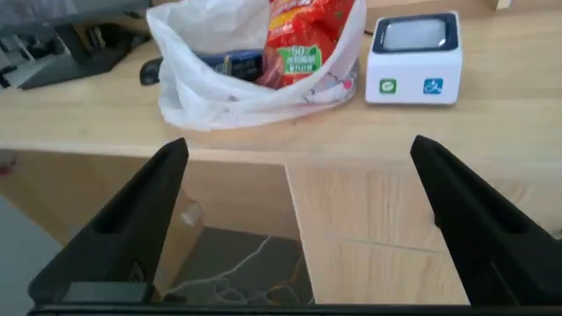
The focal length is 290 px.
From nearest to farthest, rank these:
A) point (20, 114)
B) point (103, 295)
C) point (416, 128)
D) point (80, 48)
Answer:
point (103, 295), point (416, 128), point (20, 114), point (80, 48)

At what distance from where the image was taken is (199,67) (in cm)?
33.2

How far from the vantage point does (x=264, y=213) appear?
1223 mm

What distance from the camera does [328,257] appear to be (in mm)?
476

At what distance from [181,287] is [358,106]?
4.014 feet

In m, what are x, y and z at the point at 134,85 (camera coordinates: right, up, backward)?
(-0.280, 0.138, -0.547)

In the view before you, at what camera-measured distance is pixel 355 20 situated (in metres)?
0.348

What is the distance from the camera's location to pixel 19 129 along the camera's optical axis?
0.516 meters

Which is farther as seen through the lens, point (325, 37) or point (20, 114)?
point (20, 114)

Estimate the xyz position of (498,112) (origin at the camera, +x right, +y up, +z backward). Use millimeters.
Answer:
(232, 48, -306)

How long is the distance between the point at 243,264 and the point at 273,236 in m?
0.174

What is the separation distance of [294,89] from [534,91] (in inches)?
10.49

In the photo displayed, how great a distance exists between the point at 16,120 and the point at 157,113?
31.8 centimetres

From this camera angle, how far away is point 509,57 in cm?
37.5

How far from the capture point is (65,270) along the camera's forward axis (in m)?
0.065

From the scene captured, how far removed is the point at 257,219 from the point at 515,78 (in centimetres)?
107.6

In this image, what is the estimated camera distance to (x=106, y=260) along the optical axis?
0.068m

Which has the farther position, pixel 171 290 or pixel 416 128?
pixel 171 290

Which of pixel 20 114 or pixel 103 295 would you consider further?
pixel 20 114

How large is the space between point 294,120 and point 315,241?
0.662 feet

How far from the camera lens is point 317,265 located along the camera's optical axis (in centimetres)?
51.0

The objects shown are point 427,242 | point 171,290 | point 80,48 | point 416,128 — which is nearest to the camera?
point 416,128

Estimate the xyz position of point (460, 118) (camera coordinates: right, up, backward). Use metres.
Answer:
(0.195, 0.043, -0.312)
